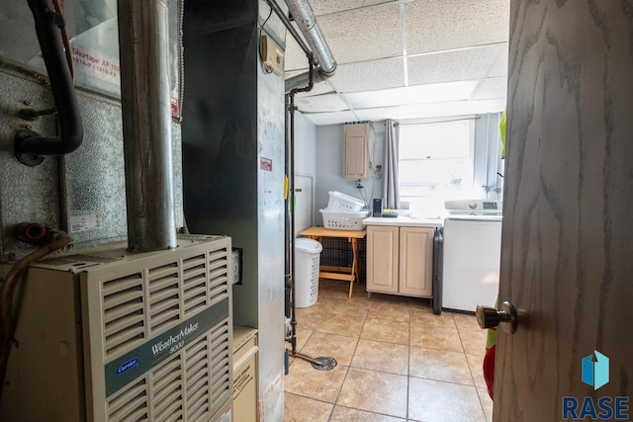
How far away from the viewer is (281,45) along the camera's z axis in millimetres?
1396

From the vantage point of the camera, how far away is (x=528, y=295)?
25.2 inches

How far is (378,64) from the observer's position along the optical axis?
7.63ft

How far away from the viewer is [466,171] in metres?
3.89

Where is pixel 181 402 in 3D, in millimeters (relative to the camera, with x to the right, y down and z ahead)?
(-325, 461, 708)

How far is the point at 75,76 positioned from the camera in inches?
28.3

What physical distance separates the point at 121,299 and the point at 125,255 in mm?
118

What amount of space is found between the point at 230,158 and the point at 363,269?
323 centimetres

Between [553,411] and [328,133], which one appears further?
[328,133]

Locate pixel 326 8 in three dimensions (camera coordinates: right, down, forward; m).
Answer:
(0.06, -1.13, 1.64)

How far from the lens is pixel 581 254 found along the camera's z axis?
462 millimetres

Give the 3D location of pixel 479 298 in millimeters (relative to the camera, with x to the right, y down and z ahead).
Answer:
(1616, 874, 2928)

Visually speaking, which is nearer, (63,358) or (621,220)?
(621,220)

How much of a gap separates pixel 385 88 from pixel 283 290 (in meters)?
2.23

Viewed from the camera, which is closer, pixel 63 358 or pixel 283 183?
pixel 63 358

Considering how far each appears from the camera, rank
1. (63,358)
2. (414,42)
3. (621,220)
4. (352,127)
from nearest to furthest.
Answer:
(621,220), (63,358), (414,42), (352,127)

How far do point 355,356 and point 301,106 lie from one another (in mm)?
2621

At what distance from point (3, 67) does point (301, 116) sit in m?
3.35

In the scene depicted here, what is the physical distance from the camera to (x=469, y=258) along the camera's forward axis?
2.91 metres

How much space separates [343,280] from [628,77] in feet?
11.9

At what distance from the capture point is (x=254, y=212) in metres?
1.24

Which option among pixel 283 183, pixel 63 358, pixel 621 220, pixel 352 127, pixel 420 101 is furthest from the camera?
pixel 352 127

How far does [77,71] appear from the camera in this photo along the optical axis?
0.72 m
